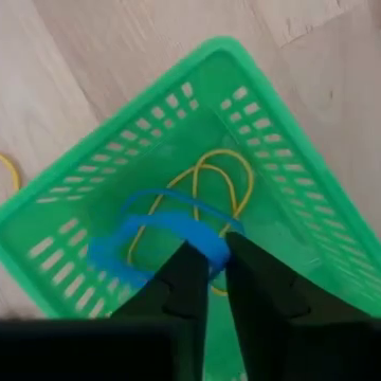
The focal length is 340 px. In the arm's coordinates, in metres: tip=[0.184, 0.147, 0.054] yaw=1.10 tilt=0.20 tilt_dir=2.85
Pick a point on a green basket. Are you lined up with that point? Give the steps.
Green basket: at (199, 190)
Where the gripper would land: (213, 207)
Gap right in the image ≈ -0.008 m
Gap up in the image ≈ 0.008 m
Image right, in the arm's axes = (cos(yaw), sin(yaw)) = (cos(1.10), sin(1.10)) = (0.454, 0.891)
Image up, in the arm's axes = (-sin(yaw), cos(yaw)) = (-0.891, 0.454)
Move = gap right × image right + gap up × image up = -0.008 × (0.454, 0.891) + 0.008 × (-0.891, 0.454) = (-0.011, -0.003) m
Goal = tip + move = (0.184, 0.147) + (-0.011, -0.003) = (0.173, 0.144) m
Distance to move = √((-0.011)² + (-0.003)²) = 0.011 m
Lined up (within 0.02 m)? 0.011 < 0.02, so yes
